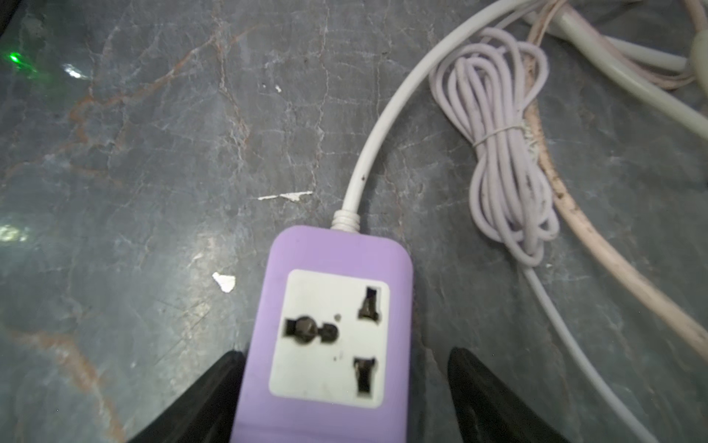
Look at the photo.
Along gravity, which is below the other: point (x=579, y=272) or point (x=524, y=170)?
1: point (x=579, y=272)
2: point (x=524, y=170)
1: point (x=579, y=272)
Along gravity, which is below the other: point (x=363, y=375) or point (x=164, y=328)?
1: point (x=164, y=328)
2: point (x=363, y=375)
1: point (x=164, y=328)
